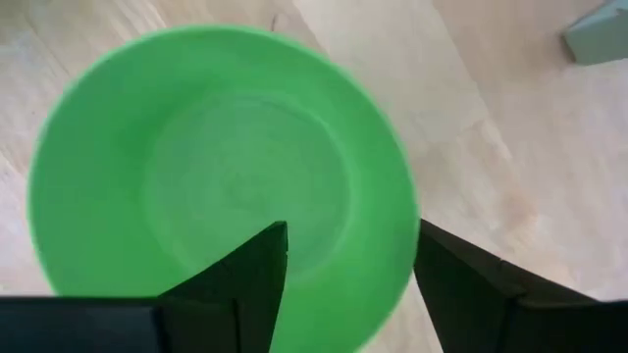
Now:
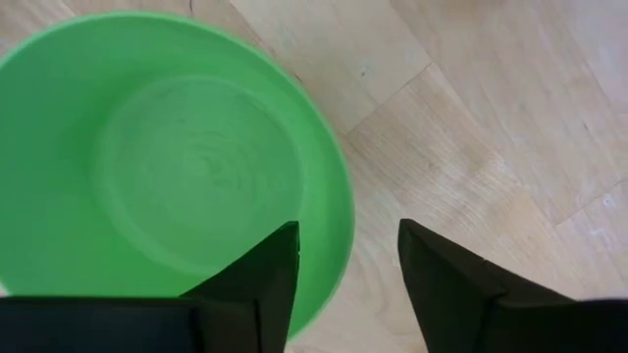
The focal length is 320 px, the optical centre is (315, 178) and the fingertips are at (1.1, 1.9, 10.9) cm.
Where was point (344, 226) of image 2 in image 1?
[394, 265]
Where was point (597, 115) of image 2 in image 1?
out of view
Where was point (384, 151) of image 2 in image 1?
[429, 193]
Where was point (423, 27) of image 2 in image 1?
[488, 83]
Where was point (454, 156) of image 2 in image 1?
[497, 207]
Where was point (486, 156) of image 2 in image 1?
[527, 212]
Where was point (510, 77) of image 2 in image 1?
[562, 143]
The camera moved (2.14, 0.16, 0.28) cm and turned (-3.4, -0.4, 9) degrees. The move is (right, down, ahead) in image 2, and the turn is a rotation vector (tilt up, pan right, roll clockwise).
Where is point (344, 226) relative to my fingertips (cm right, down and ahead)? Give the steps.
In image 1: (394, 265)
Lens distortion: small
With the camera's turn undone = (394, 265) rotated by (3.4, 0.4, -9) degrees = (406, 232)
Shift in x = 406 - 344 = 62 px
Pixels from centre = 406 - 315 = 91 px
Depth = (focal length * move right - pixels from centre * move ahead) / shift = (320 * 2.14 - 91 * 0.28) / 62 = (684.8 - 25.48) / 62 = 659.32 / 62 = 10.6 cm
Right of the camera = (x - centre x) * depth / focal length = (344 - 315) * 10.6 / 320 = 1.0 cm
Down from the camera = (y - centre y) * depth / focal length = (226 - 178) * 10.6 / 320 = 1.6 cm
From the fingertips = (right, down, depth) - fingertips = (1.0, 1.6, 10.6) - (1.1, 1.9, 10.9) = (-0.1, -0.3, -0.3) cm
Is that point where the fingertips would close? yes
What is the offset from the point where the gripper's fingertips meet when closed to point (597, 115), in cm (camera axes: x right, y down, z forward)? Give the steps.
In image 1: out of view, so can't triangulate
Estimated depth ~ 13.1 cm
Right of the camera ~ 11.7 cm
Down from the camera ~ -2.6 cm
From the fingertips = (right, down, depth) - fingertips = (11.7, -2.6, 13.1) - (1.1, 1.9, 10.9) = (10.6, -4.5, 2.2) cm
Is that point where the fingertips would close? no
